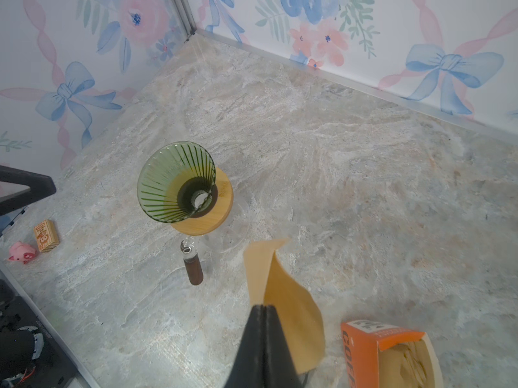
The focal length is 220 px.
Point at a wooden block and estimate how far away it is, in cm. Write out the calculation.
Position in the image: (45, 232)
Edge pixels: (41, 222), (50, 250)
Size in the image = √((50 - 41)² + (250 - 222)²) = 29 px
True size ≈ 6.2 cm
Depth = focal length × true size / size in the image = 220 × 6.2 / 29 = 47.0 cm
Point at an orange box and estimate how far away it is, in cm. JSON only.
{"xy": [384, 349], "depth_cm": 22.7}
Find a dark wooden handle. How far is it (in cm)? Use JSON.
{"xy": [194, 267], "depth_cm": 32.1}
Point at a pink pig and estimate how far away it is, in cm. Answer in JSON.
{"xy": [21, 251], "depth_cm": 41.8}
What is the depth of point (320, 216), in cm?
40.4
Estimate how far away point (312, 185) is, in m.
0.43
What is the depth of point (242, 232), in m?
0.41
